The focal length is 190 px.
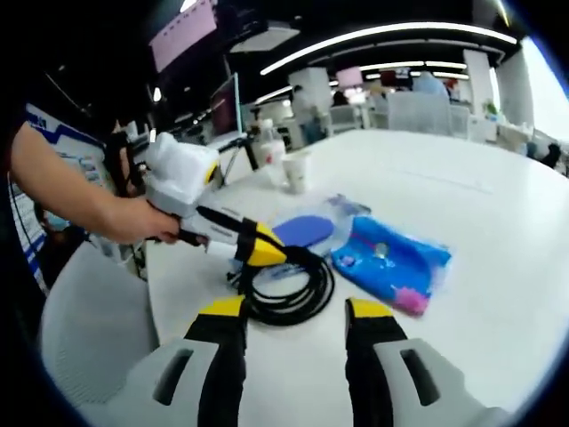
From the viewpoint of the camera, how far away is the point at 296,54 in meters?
3.437

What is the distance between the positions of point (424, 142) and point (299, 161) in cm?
58.3

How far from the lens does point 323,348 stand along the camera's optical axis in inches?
5.54

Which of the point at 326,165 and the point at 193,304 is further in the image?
the point at 326,165

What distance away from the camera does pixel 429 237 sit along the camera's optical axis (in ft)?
0.698

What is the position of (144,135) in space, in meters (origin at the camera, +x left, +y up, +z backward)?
(3.418, 1.866, -3.022)

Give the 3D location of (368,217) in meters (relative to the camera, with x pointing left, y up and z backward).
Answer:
(-0.090, -0.001, -0.213)

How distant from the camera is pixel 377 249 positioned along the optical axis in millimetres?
206

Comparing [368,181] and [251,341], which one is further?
[368,181]

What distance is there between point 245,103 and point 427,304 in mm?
6436

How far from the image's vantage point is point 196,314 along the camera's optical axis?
20.0cm

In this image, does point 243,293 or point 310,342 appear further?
point 243,293

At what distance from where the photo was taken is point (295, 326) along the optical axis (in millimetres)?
168

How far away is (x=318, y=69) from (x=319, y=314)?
239.24 inches

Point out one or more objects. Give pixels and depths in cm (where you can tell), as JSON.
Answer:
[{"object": "blue packet", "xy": [391, 262], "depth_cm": 18.7}, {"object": "grey chair", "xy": [84, 334]}, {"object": "cable", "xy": [289, 289]}]

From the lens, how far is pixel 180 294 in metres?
0.237

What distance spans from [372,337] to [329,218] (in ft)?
0.799

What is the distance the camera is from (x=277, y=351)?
0.146m
